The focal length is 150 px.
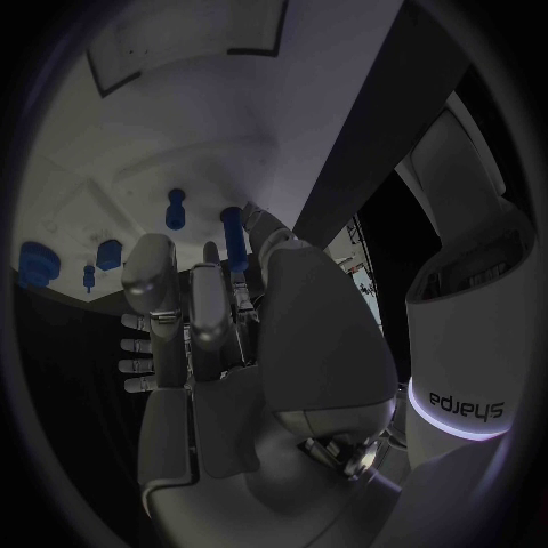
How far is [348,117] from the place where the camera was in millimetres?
80

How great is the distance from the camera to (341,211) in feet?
0.692

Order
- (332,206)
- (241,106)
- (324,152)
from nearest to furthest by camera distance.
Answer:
(241,106) < (324,152) < (332,206)

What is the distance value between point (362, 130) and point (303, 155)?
0.056m

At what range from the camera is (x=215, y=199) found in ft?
0.364

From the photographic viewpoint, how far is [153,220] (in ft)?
0.340

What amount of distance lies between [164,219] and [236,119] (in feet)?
0.289

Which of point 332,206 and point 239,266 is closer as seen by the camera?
point 239,266

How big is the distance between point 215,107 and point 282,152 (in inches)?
2.14

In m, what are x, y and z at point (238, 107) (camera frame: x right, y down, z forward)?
(-0.017, -0.070, 0.062)

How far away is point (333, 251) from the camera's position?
1.504 meters

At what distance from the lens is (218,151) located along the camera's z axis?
78 mm

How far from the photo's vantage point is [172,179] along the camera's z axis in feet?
0.265

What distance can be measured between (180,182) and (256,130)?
5.5 centimetres

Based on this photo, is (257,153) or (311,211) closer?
(257,153)

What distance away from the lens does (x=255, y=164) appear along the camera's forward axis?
96 millimetres

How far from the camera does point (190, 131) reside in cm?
6.2

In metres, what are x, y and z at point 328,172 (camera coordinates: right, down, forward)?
(0.056, -0.078, 0.130)

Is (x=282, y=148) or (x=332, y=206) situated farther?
(x=332, y=206)

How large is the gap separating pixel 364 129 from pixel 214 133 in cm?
11.6

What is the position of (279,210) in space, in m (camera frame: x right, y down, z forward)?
(0.010, -0.055, 0.163)

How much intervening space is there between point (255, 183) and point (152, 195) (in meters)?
0.077

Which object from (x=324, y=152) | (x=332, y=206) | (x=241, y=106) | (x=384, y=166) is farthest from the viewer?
(x=332, y=206)
